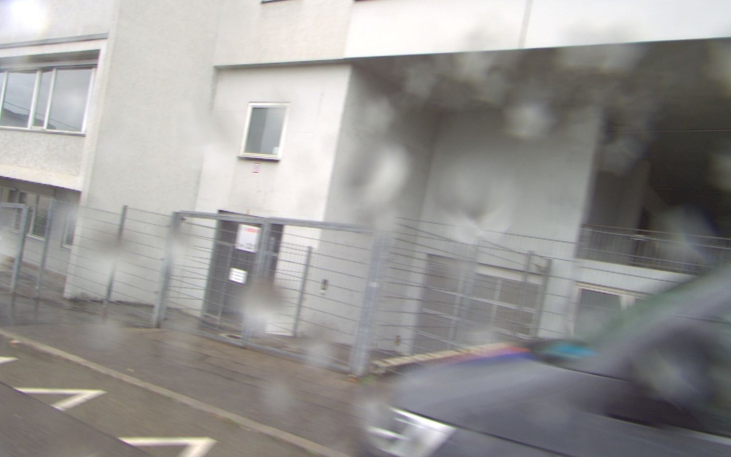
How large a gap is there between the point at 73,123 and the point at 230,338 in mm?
18171

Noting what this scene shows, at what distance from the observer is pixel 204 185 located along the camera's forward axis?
14.1 metres

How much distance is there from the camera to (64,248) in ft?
52.9

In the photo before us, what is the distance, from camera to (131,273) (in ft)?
42.6

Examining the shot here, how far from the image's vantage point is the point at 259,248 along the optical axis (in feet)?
25.6

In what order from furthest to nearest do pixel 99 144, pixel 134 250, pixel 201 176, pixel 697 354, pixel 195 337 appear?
pixel 201 176 → pixel 134 250 → pixel 99 144 → pixel 195 337 → pixel 697 354

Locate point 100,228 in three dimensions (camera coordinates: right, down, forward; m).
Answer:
(-6.88, -0.01, 12.33)

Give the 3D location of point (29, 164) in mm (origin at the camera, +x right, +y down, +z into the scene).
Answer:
(-10109, -1860, 14292)

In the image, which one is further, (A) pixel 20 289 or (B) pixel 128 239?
(B) pixel 128 239

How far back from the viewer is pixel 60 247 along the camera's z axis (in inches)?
637

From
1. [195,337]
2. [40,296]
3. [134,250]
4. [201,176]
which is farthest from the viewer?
[201,176]

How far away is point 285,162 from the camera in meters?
12.7

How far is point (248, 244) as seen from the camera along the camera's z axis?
26.1 feet

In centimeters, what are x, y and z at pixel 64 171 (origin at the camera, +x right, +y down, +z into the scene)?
(-844, -153, 1339)

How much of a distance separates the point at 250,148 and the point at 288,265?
3454mm

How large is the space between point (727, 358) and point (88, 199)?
1344 cm

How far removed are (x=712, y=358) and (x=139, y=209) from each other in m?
13.7

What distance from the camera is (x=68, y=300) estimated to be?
11.9 meters

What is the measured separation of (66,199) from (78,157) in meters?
4.06

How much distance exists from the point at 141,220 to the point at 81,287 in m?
2.26

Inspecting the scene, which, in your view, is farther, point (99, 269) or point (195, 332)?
point (99, 269)

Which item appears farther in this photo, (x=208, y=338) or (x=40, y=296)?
(x=40, y=296)

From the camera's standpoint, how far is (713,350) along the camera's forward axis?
4.31 ft
